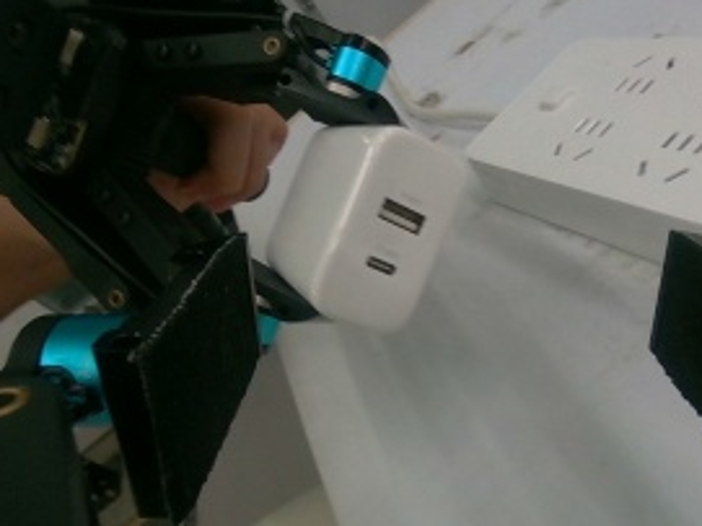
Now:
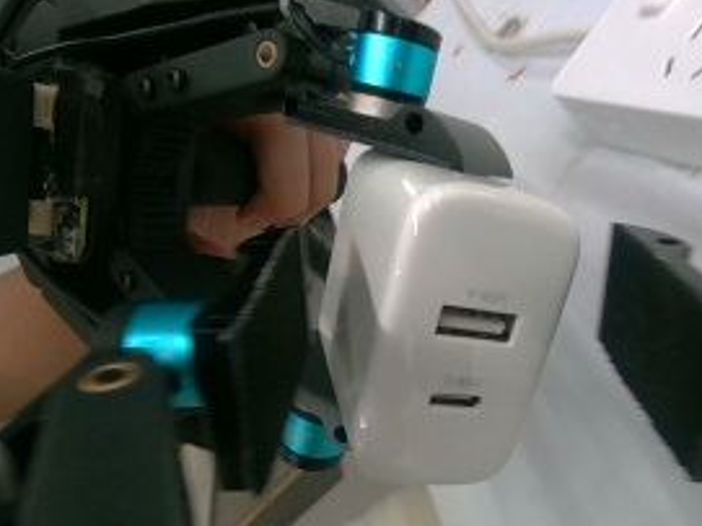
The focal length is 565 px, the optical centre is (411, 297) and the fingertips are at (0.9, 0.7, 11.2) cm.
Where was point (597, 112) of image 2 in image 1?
[500, 176]
